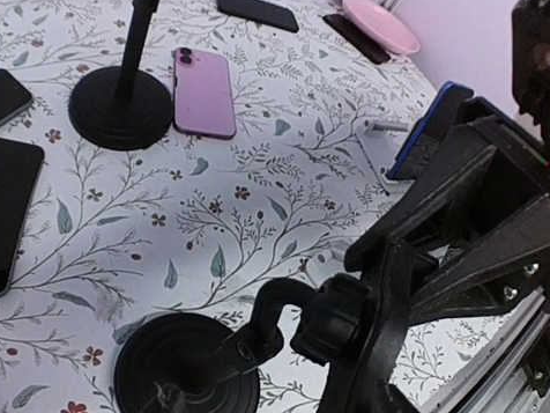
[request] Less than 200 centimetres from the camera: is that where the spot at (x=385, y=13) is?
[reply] Yes.
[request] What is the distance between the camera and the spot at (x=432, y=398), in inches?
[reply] 14.1 inches.
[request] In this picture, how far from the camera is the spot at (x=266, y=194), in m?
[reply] 0.408 metres.
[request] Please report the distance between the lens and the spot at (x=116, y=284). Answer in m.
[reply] 0.294 metres.
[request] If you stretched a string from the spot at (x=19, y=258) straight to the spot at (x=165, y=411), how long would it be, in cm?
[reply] 25.8 centimetres.
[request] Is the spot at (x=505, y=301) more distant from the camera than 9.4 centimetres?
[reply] Yes.
